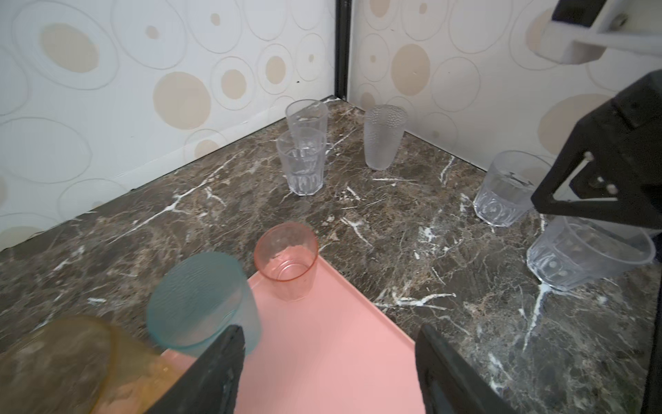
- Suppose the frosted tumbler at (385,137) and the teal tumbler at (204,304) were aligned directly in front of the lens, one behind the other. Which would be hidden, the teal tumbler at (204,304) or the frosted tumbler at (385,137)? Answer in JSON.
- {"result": "the frosted tumbler"}
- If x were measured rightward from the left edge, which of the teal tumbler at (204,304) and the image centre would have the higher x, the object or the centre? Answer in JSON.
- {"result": "the centre"}
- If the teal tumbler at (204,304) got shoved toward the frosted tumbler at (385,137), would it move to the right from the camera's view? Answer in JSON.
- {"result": "yes"}
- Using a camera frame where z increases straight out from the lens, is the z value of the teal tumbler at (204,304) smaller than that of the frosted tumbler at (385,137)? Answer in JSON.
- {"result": "yes"}
